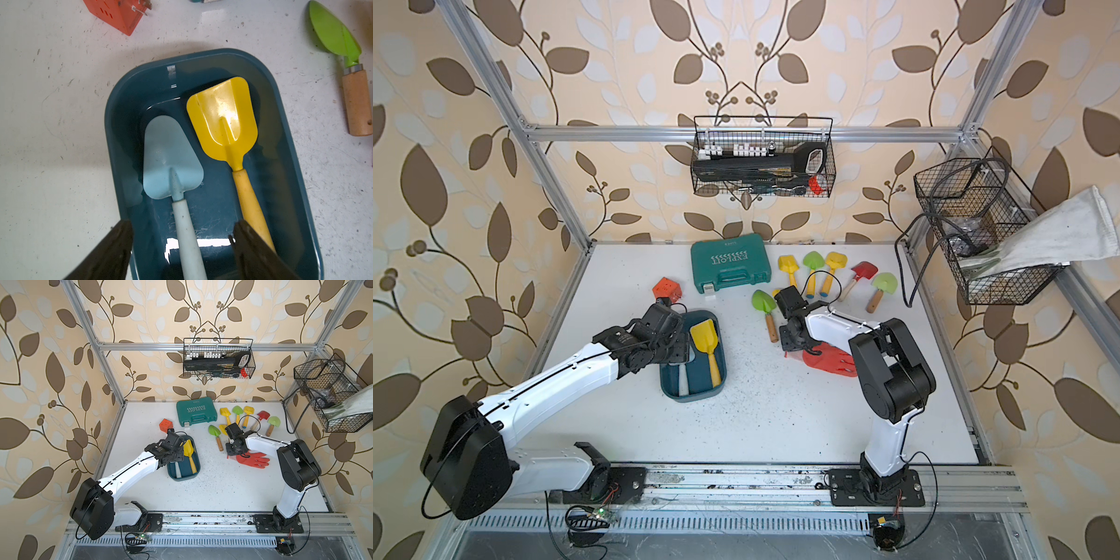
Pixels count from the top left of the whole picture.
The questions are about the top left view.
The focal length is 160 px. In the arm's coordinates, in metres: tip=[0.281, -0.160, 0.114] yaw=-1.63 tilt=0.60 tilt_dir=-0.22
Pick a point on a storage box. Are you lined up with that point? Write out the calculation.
Storage box: at (294, 169)
Where the gripper would land if lowered vertically: (175, 195)
Gap right in the image ≈ 0.115 m
Gap up in the image ≈ 0.029 m
Image right, in the arm's axes = (cos(yaw), sin(yaw)) = (cos(-1.63), sin(-1.63)) = (-0.059, -0.998)
Image up, in the arm's axes = (-sin(yaw), cos(yaw)) = (0.998, -0.059)
Move = gap right × image right + gap up × image up = 0.115 × (-0.059, -0.998) + 0.029 × (0.998, -0.059) = (0.022, -0.116) m
Goal = tip + move = (0.281, -0.160) + (0.022, -0.116) = (0.303, -0.276) m
Length of the move = √(0.022² + (-0.116)²) = 0.118 m
Lined up (within 0.02 m)? 0.118 ≥ 0.02, so no
